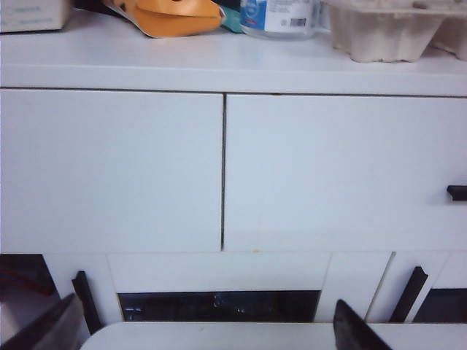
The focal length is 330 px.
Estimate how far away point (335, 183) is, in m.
0.321
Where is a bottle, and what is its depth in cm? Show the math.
Location: (281, 17)
Edge pixels: (240, 18), (314, 18)
Apparent size = 314 - 240 = 74 px
Actual size ≈ 7.7 cm
Depth = focal length × actual size / apparent size = 330 × 7.7 / 74 = 34.3 cm
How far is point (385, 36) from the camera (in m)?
0.273
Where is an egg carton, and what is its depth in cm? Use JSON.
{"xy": [383, 28], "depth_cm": 26.8}
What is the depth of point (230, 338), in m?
0.411
